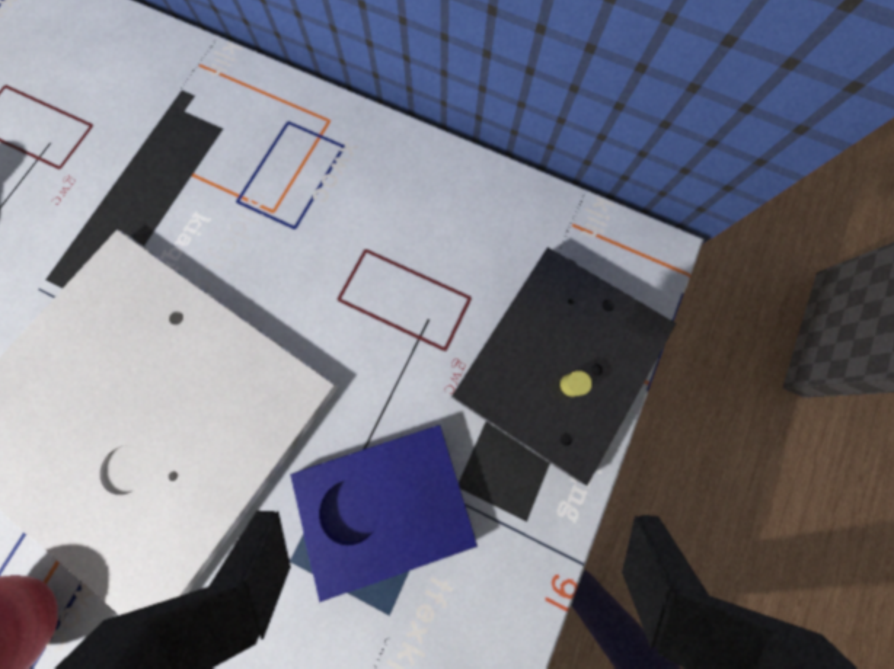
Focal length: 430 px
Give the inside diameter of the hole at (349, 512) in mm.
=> 37 mm
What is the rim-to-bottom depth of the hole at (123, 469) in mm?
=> 3 mm
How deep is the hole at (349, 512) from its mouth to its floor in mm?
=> 9 mm
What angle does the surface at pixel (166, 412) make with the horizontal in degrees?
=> 0 degrees
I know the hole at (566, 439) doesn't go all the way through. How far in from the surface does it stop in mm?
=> 7 mm
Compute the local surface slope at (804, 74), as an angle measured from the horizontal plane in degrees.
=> 90 degrees
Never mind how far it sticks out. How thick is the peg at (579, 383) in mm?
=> 14 mm
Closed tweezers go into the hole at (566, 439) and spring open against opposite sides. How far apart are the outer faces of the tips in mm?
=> 8 mm
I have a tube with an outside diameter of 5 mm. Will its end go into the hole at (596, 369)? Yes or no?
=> yes
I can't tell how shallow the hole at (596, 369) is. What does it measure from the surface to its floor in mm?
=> 5 mm
